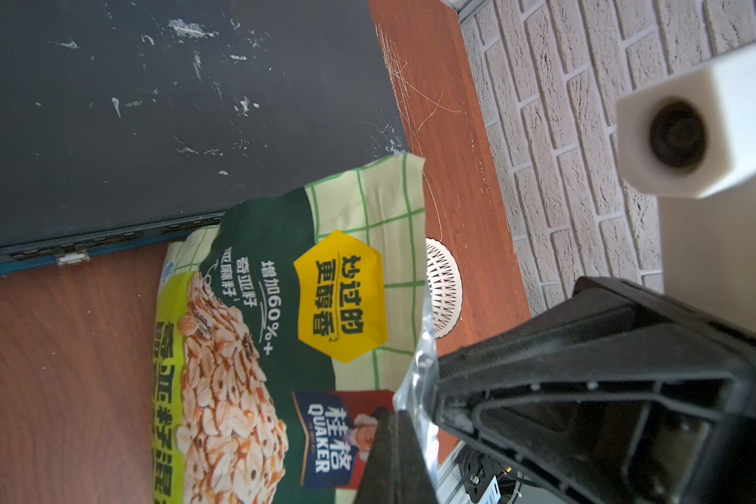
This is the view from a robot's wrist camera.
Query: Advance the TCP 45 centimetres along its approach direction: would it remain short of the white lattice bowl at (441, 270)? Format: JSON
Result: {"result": false}
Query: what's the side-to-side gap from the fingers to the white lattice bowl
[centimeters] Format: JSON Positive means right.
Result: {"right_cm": 5.9}
